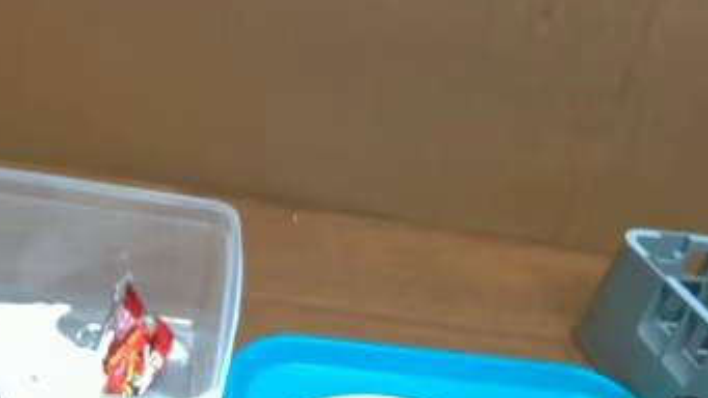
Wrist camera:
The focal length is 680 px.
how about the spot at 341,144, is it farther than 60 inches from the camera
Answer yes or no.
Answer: No
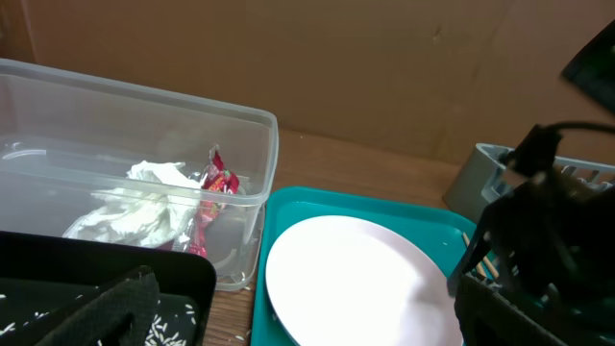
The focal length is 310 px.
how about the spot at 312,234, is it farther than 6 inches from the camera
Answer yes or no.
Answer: Yes
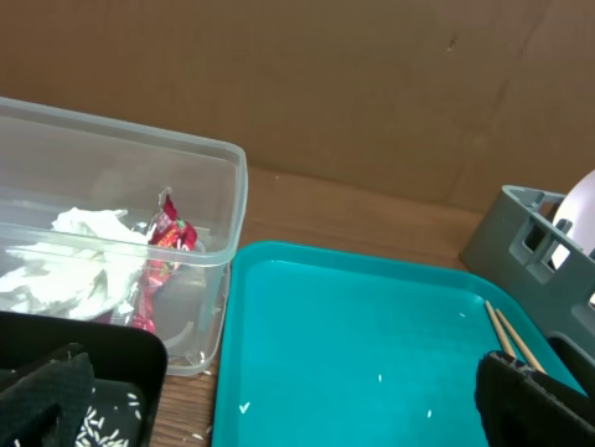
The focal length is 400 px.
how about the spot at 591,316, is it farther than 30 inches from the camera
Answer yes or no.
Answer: No
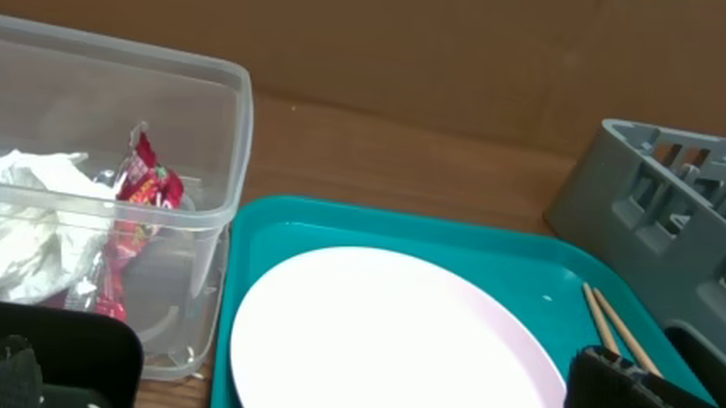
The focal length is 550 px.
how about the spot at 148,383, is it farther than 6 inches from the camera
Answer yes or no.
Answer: Yes
